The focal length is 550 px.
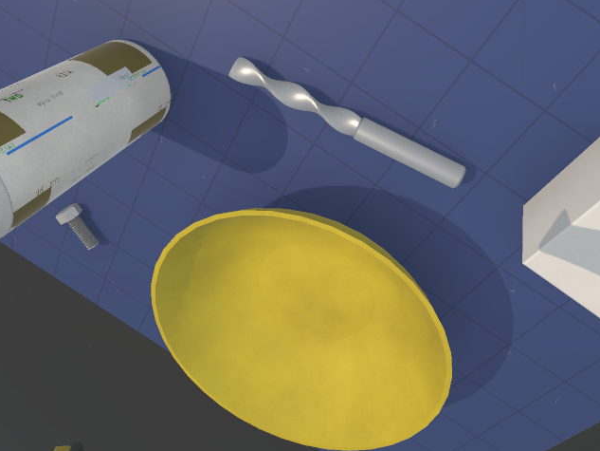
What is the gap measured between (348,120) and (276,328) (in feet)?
0.566

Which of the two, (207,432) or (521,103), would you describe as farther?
(207,432)

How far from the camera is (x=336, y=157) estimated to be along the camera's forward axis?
30.7 cm

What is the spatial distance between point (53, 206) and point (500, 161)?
0.316 metres

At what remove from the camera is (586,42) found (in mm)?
237

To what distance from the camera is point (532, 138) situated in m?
0.266

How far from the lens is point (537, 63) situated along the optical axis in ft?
0.812

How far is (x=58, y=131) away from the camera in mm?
240

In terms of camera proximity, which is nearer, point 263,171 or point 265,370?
point 263,171

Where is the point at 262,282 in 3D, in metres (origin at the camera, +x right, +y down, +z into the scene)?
(-0.026, 0.039, 0.374)

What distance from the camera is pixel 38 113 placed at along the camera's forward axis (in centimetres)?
23.6

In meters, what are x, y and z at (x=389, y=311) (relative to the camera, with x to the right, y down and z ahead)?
(0.057, 0.055, 0.348)

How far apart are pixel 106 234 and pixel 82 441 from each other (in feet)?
8.286

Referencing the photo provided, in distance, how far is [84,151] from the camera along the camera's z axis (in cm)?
25.5

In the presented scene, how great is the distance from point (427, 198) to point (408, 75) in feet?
0.229

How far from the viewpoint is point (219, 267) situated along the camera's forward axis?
0.362m

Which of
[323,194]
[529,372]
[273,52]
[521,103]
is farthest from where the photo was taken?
[529,372]

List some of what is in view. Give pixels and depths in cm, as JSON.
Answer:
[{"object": "can", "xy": [71, 124], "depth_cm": 24.7}, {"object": "bowl", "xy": [302, 328], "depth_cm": 38.5}, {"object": "bolt", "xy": [77, 225], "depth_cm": 39.6}]
